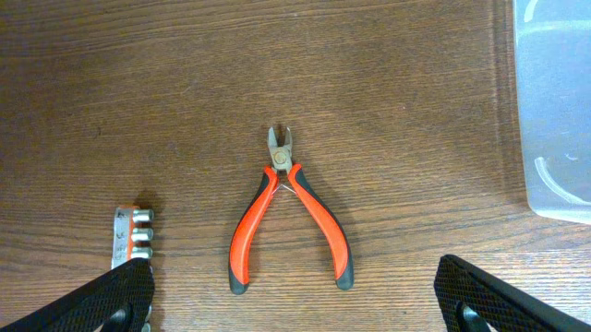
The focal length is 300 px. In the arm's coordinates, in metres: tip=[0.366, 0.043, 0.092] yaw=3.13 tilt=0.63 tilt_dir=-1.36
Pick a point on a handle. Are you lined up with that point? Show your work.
Handle: at (327, 221)
Going straight down, the gripper lands at: (319, 244)
Gap right in the image ≈ 0.006 m
Gap up in the image ≈ 0.014 m
Image right, in the arm's axes = (cos(yaw), sin(yaw)) = (cos(3.13), sin(3.13)) = (-1.000, 0.012)
Image up, in the arm's axes = (-sin(yaw), cos(yaw)) = (-0.012, -1.000)
Move = gap right · image right + gap up · image up = 0.006 · (-1.000, 0.012) + 0.014 · (-0.012, -1.000) = (-0.006, -0.014) m
New position = tip + move = (0.366, 0.043) + (-0.006, -0.014) = (0.360, 0.029) m
Length of the move = √((-0.006)² + (-0.014)²) = 0.015 m
Lined up (within 0.02 m)? 0.015 < 0.02, so yes
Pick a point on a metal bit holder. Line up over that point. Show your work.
Metal bit holder: at (132, 222)
Going straight down, the gripper lands at: (319, 244)
Gap right in the image ≈ -0.121 m
Gap up in the image ≈ 0.013 m
Image right, in the arm's axes = (cos(yaw), sin(yaw)) = (cos(3.13), sin(3.13)) = (-1.000, 0.012)
Image up, in the arm's axes = (-sin(yaw), cos(yaw)) = (-0.012, -1.000)
Move = gap right · image right + gap up · image up = -0.121 · (-1.000, 0.012) + 0.013 · (-0.012, -1.000) = (0.121, -0.014) m
New position = tip + move = (0.366, 0.043) + (0.121, -0.014) = (0.487, 0.029) m
Length of the move = √(0.121² + (-0.014)²) = 0.122 m
Lined up before moving (within 0.02 m)? 0.122 ≥ 0.02, so no
